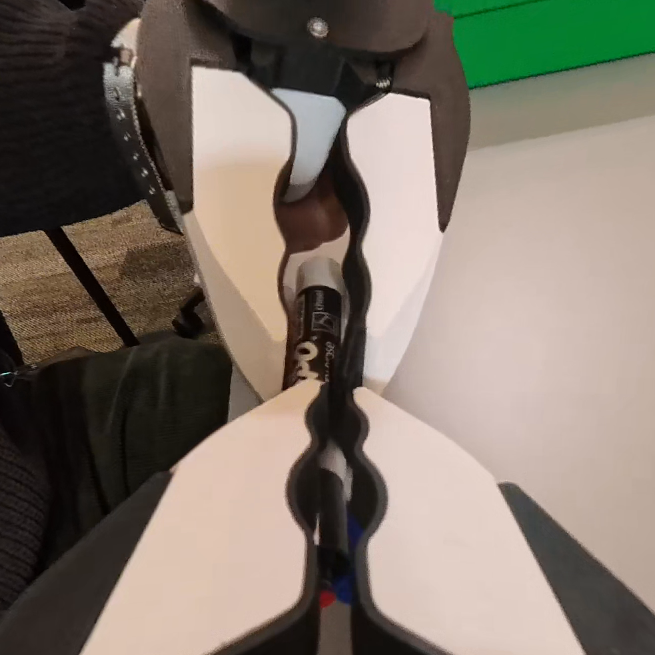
Estimate how far from the lens point (167,640) is.
Roughly 6.2cm
how far away is point (201,274) from the camera in this shot
Roughly 14.6cm
What's the camera depth reading for point (450,602)?
Roughly 6.8cm
So how far away from us is point (273,14) in this picture?
Roughly 16.4cm
what depth is point (334,275) at
Roughly 18.3cm
